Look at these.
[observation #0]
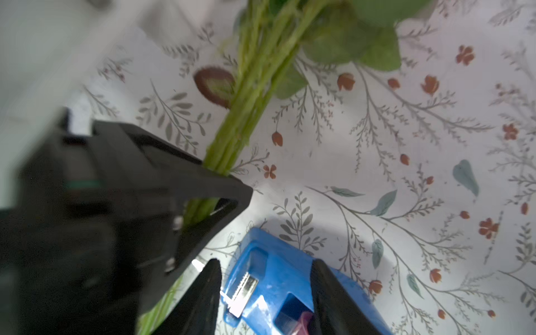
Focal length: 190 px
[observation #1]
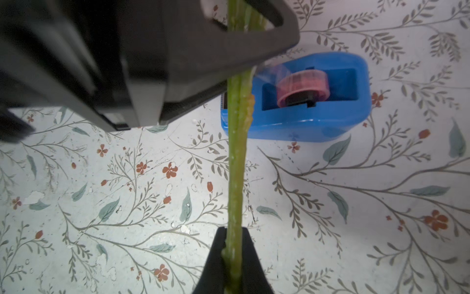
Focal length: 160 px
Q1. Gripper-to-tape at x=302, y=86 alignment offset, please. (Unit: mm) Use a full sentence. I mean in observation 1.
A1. To center the tape at x=302, y=86 on the tool axis, the gripper moves 45 mm to the right and 71 mm up.

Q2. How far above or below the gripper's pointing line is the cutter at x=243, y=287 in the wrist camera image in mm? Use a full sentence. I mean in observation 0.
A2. To bring the jaws onto the cutter at x=243, y=287 vertically in the wrist view, the gripper should travel 35 mm down.

